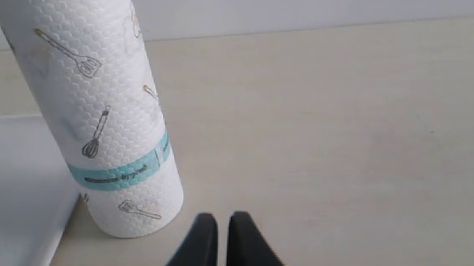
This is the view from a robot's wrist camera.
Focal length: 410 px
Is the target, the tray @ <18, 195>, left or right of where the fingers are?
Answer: Left.
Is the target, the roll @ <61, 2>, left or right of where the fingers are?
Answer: Left.
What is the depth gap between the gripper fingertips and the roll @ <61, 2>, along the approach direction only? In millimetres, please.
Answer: 136 mm.
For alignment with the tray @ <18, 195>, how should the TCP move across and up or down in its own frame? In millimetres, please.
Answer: 195 mm left, then 125 mm down.
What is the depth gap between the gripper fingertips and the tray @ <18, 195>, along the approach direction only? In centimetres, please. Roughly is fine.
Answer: 26 cm.
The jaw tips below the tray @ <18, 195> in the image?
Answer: Yes.
